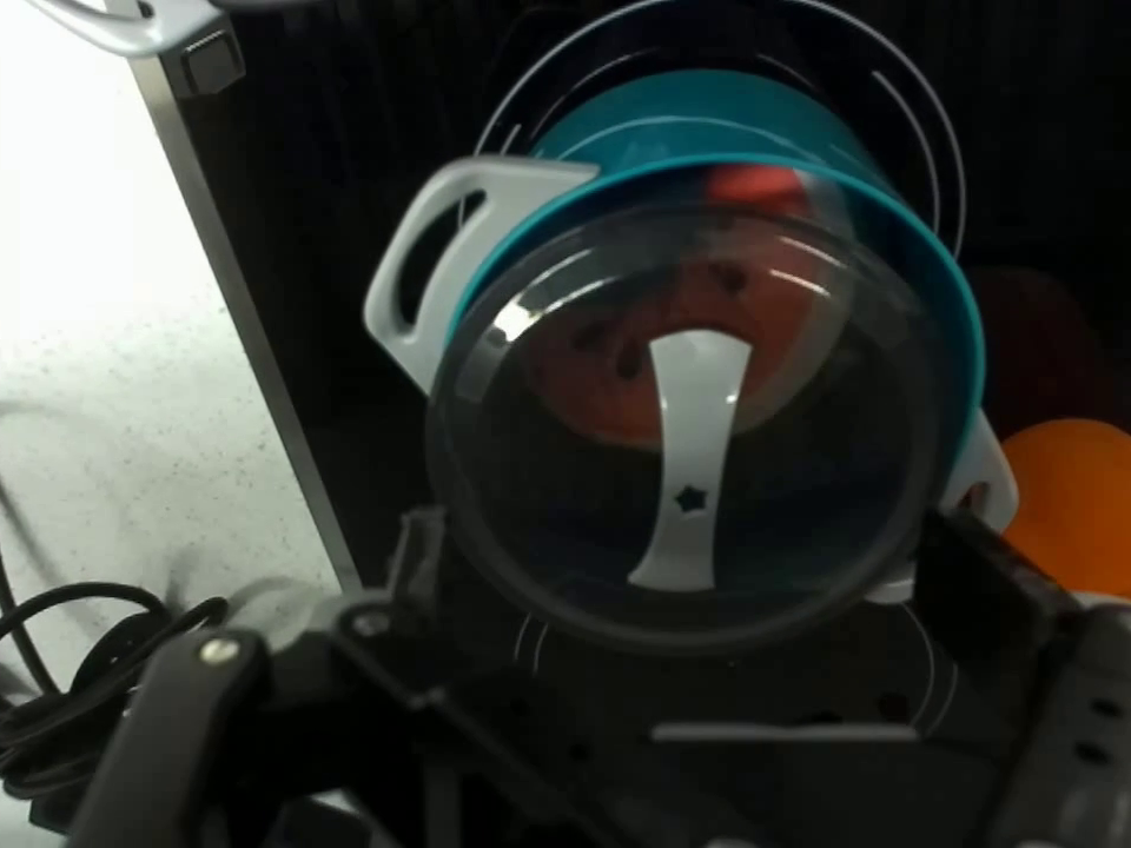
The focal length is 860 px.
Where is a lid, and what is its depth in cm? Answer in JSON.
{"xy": [693, 459], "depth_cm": 17.0}
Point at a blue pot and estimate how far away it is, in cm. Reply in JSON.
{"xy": [699, 112], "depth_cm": 17.5}
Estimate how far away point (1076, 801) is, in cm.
7.6
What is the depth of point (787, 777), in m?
0.090
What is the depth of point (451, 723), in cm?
9.0
